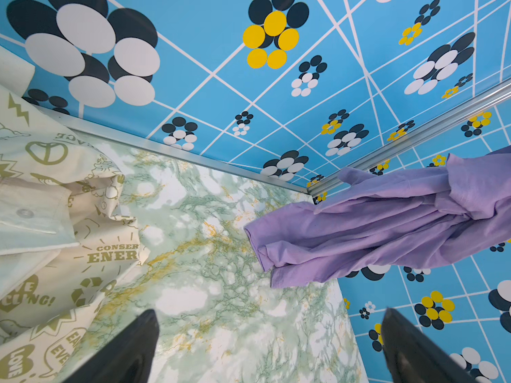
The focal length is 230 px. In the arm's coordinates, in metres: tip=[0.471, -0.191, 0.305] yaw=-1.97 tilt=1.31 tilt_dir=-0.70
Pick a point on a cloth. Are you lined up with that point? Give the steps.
Cloth: at (33, 250)
Spot straight below the gripper: (66, 371)
Gap right in the picture ~ -0.079 m
Gap up in the picture ~ 0.072 m
Picture right, in the arm's axes = (cos(yaw), sin(yaw)) = (cos(-1.97), sin(-1.97)) = (-0.389, -0.921)
Picture up, in the arm's axes = (-sin(yaw), cos(yaw)) = (0.921, -0.389)
Move = gap right * picture right + gap up * picture up = -0.079 * (-0.389, -0.921) + 0.072 * (0.921, -0.389) = (0.097, 0.045) m
Goal = tip + move = (0.471, -0.191) + (0.097, 0.045) = (0.568, -0.146) m
Distance to move = sqrt(0.097**2 + 0.045**2) = 0.107 m
Lined up (within 0.02 m)? 0.107 >= 0.02, so no
